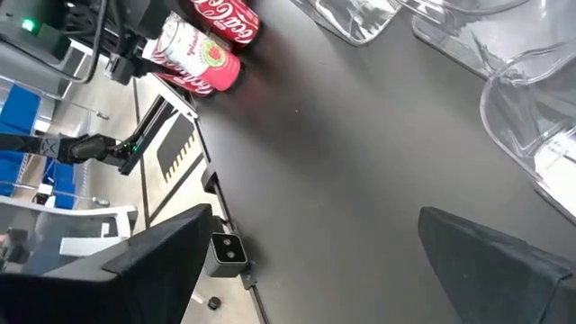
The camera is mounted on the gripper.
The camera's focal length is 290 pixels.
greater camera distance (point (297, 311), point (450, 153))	point (297, 311)
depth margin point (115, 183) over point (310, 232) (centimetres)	297.2
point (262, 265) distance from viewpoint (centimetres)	34.1
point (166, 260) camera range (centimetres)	7.4
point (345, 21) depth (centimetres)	34.4
